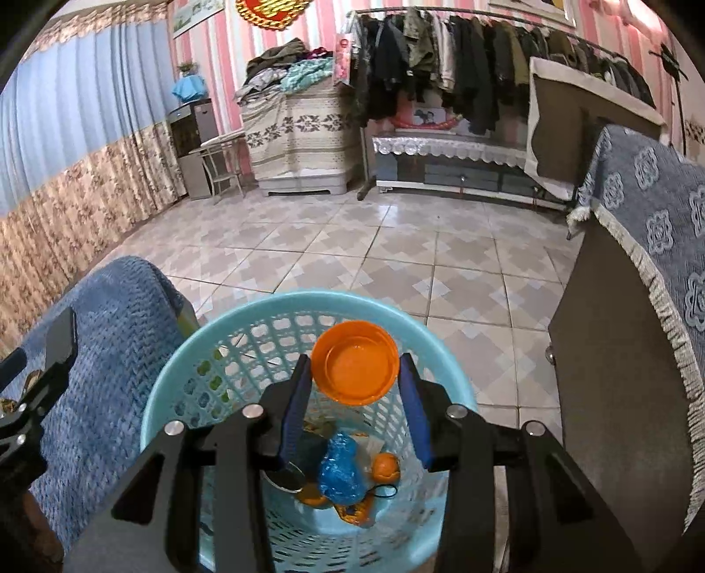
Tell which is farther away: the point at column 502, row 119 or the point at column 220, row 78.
The point at column 220, row 78.

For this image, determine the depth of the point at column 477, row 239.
1.24 meters.

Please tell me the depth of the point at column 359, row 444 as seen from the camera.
0.32 meters.

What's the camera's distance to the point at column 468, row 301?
0.92 meters.

